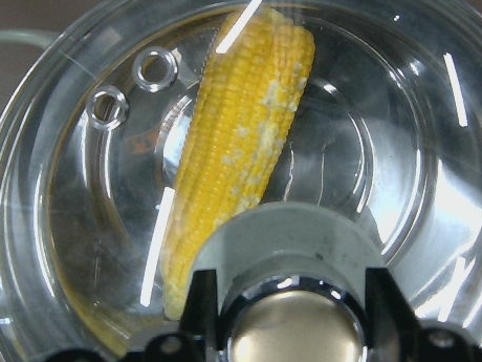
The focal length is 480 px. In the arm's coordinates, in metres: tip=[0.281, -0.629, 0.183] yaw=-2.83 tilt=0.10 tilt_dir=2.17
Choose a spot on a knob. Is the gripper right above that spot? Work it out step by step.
Knob: at (289, 342)
Where the gripper would land: (291, 298)
Gap right in the image ≈ -0.002 m
Gap up in the image ≈ 0.001 m
Image right, in the arm's axes = (cos(yaw), sin(yaw)) = (cos(-2.83), sin(-2.83)) = (-0.952, -0.307)
Image up, in the arm's axes = (-sin(yaw), cos(yaw)) = (0.307, -0.952)
Move = gap right × image right + gap up × image up = -0.002 × (-0.952, -0.307) + 0.001 × (0.307, -0.952) = (0.002, 0.000) m
Target = tip + move = (0.281, -0.629) + (0.002, 0.000) = (0.283, -0.629) m
Length of the move = √(0.002² + 0.000²) = 0.002 m
Lined up (within 0.02 m)? 0.002 < 0.02, so yes
